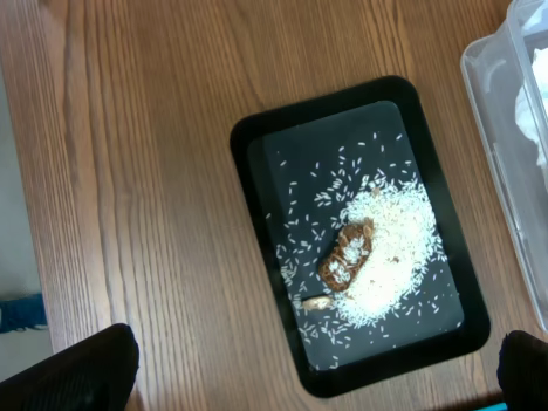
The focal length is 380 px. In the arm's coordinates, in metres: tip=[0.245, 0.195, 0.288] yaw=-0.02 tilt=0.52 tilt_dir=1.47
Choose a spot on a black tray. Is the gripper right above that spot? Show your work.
Black tray: at (367, 117)
Going straight down, the gripper lands at: (305, 264)
Error right in the image ≈ 0.063 m
Error up in the image ≈ 0.152 m
Image right, in the arm's axes = (cos(yaw), sin(yaw)) = (cos(-0.02), sin(-0.02)) = (1.000, -0.020)
Image up, in the arm's axes = (-sin(yaw), cos(yaw)) = (0.020, 1.000)
Move = error right × image right + error up × image up = 0.063 × (1.000, -0.020) + 0.152 × (0.020, 1.000) = (0.066, 0.151) m
Goal = tip + move = (0.245, 0.195) + (0.066, 0.151) = (0.311, 0.346) m
Length of the move = √(0.066² + 0.151²) = 0.165 m
Lined up (within 0.02 m)? 0.165 ≥ 0.02, so no
